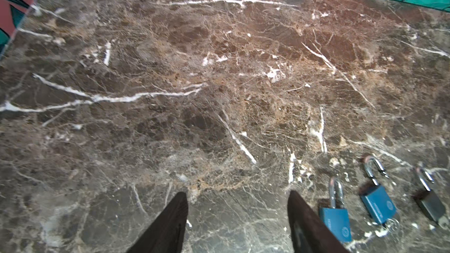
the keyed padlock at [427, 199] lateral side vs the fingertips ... right
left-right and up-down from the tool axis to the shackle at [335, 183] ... 15.0 centimetres right, 12.0 centimetres down
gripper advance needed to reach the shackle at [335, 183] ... 10.8 centimetres
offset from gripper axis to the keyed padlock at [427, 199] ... 29.0 centimetres right, 14.4 centimetres down
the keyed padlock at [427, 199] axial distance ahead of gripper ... 10.0 centimetres
